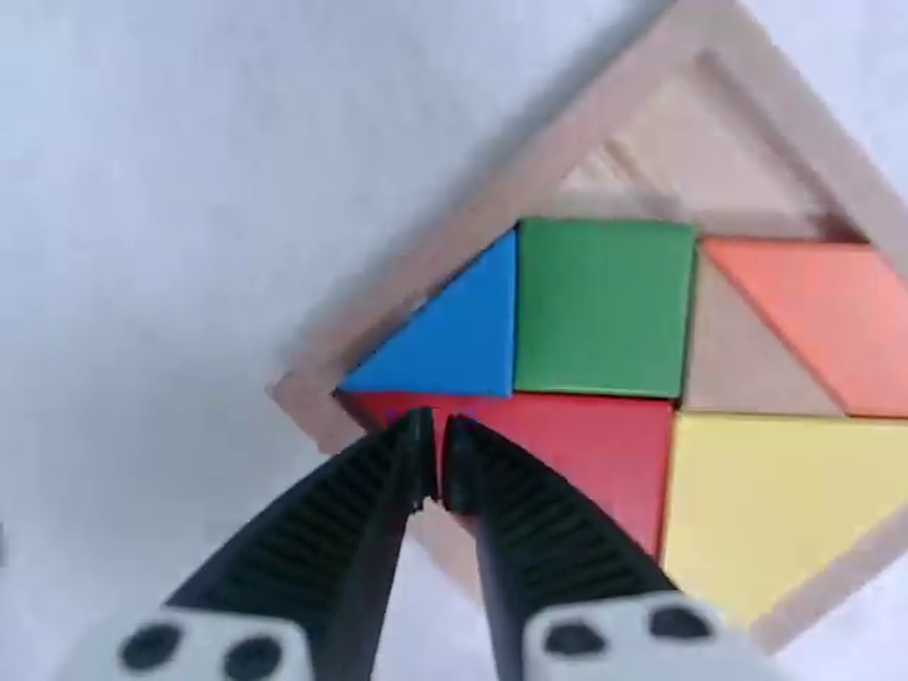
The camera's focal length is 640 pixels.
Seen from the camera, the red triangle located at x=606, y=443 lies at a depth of 13.2 cm.
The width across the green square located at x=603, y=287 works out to 3.3 cm.
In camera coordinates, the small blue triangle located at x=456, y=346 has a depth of 12.9 cm.
